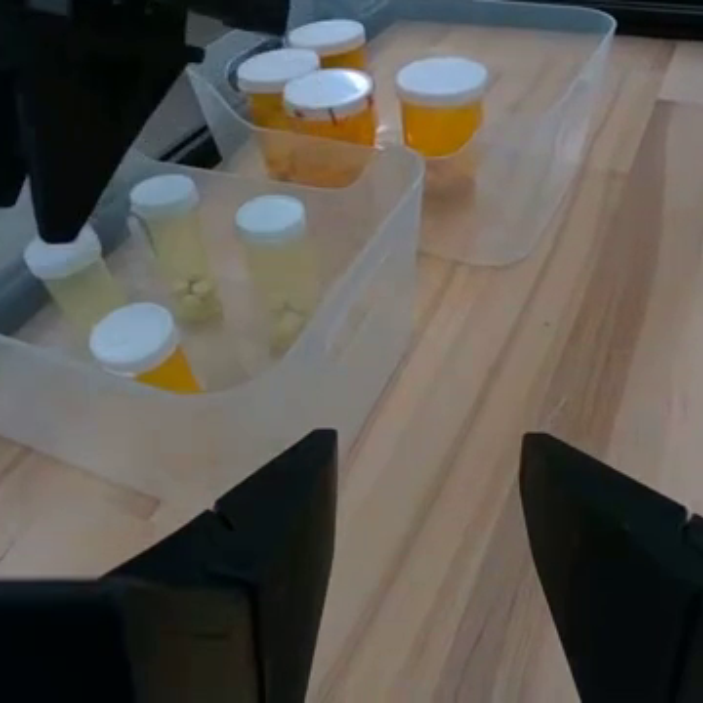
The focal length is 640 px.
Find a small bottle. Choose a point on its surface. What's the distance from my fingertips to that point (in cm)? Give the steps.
Where the fingertips would meet: pixel (441, 469), depth ≈ 11.0 cm
Small bottle: pixel (165, 194), depth ≈ 25.6 cm
Ahead = object depth − fingertip depth = 25.6 − 11.0 = 14.6 cm
Right of the fingertips ≈ -9.9 cm
Down from the fingertips ≈ -8.6 cm
Total distance = √(ahead² + right² + down²) = √(14.6² + (-9.9)² + (-8.6)²) = 19.6 cm
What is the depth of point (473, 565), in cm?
20.7
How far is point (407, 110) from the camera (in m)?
0.311
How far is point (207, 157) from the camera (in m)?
0.397
